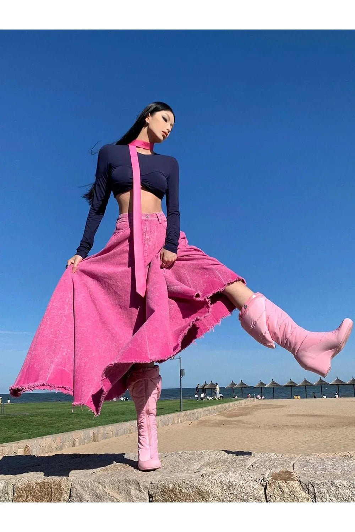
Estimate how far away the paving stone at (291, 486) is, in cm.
282.6
